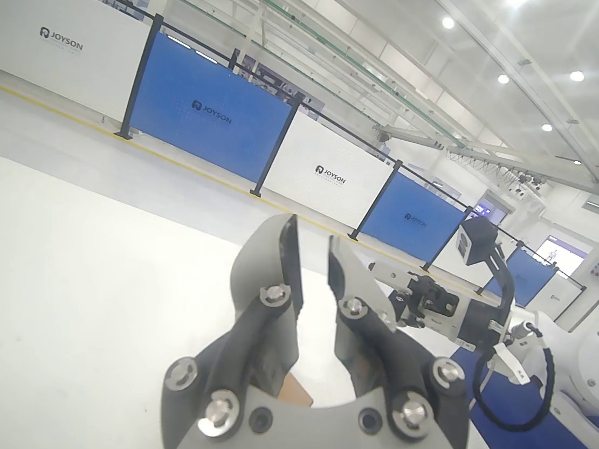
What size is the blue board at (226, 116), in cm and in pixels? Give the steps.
Real size ≈ 141.1 cm
Opposite edges: (142, 78), (276, 139)
Size in pixels = √((276 − 142)² + (139 − 78)²) = 147 px
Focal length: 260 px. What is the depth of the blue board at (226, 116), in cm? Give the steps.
Depth = focal length × real size ÷ size in pixels = 260 × 141.1 ÷ 147 = 249.6 cm
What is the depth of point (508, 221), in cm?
612.5
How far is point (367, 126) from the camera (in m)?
5.820
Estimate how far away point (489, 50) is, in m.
3.698
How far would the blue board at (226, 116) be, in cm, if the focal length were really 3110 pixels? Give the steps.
Depth = focal length × real size ÷ size in pixels = 3110 × 141.1 ÷ 147 = 2985.2 cm
